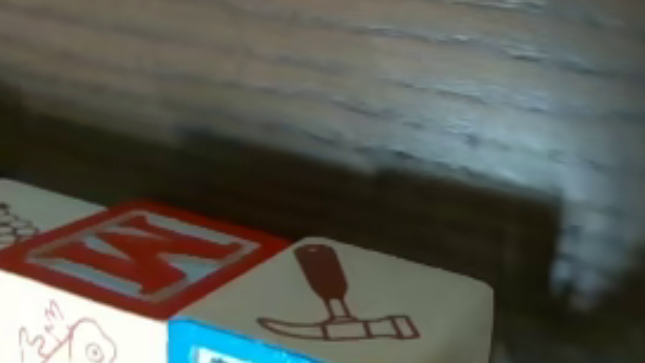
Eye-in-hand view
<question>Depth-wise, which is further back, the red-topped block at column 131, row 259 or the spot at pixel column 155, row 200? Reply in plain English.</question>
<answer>Ranking the red-topped block at column 131, row 259 and the spot at pixel column 155, row 200 by depth, the farther comes out as the spot at pixel column 155, row 200.</answer>
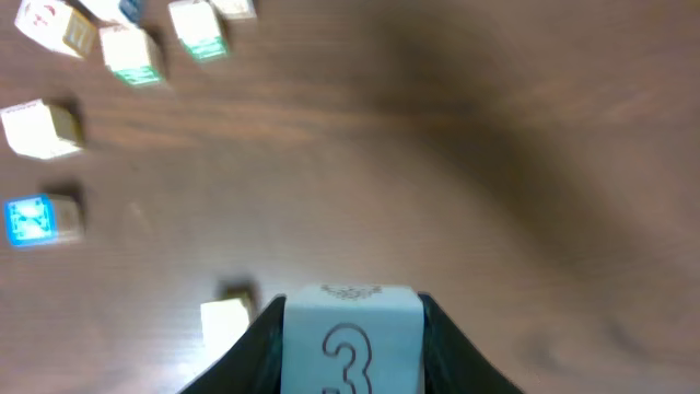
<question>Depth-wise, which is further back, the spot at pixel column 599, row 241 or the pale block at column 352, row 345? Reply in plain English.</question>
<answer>Ranking the spot at pixel column 599, row 241 and the pale block at column 352, row 345 by depth, the farther comes out as the spot at pixel column 599, row 241.</answer>
